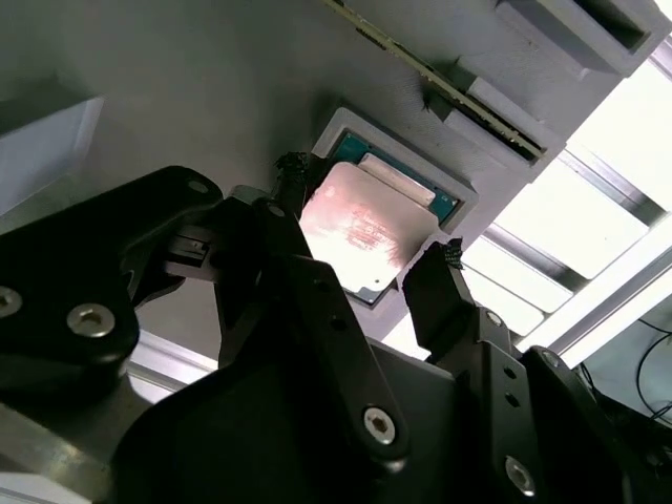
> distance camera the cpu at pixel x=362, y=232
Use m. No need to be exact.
0.14 metres, roughly.
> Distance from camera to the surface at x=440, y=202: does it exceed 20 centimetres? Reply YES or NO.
NO
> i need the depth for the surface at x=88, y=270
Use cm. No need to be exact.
Close to 7 centimetres.
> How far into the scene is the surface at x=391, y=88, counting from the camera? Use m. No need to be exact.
The surface at x=391, y=88 sits about 0.14 metres away.
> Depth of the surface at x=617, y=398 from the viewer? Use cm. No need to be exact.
Maybe 129 centimetres.
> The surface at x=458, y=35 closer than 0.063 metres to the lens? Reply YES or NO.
NO
